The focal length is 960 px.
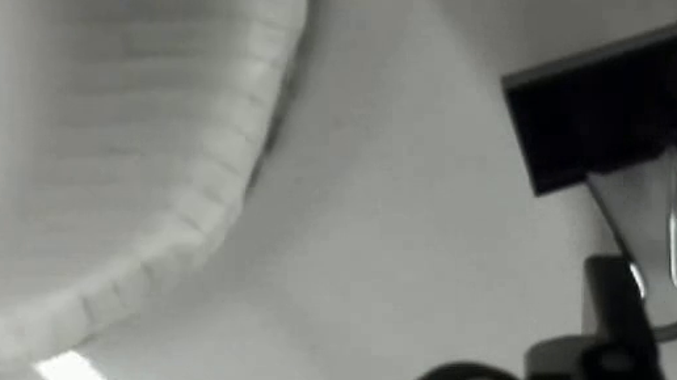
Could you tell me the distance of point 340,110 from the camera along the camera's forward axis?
0.553 ft

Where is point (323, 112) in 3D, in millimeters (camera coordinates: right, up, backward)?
(-2, 13, -169)

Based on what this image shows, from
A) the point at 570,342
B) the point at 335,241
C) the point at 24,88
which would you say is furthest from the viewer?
the point at 335,241

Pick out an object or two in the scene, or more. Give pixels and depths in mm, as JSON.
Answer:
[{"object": "binder clip", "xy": [614, 109], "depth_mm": 144}]

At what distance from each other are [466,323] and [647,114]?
0.186 feet

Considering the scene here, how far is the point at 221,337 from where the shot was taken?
0.18 m

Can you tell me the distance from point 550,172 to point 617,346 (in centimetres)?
3.4

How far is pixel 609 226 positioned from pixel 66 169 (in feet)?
0.30

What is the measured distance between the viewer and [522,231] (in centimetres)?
17.3

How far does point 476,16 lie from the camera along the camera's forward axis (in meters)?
0.16

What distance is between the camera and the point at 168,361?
18.6cm

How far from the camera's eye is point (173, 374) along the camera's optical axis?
0.19 m

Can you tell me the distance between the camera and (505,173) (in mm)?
170

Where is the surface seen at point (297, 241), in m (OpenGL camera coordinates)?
(-0.007, -0.009, -0.177)

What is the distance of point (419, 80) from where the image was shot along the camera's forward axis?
0.17 meters

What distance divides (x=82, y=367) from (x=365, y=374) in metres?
0.05

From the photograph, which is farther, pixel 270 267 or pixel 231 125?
pixel 270 267

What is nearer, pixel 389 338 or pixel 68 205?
pixel 68 205
